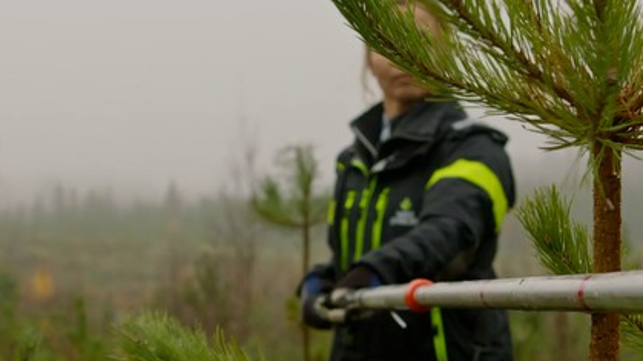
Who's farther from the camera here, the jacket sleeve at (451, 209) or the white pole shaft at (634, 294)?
the jacket sleeve
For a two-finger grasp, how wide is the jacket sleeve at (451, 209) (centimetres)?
approx. 16.5 centimetres
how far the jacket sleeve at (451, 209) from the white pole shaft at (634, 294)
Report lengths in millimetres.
approx. 1166 millimetres
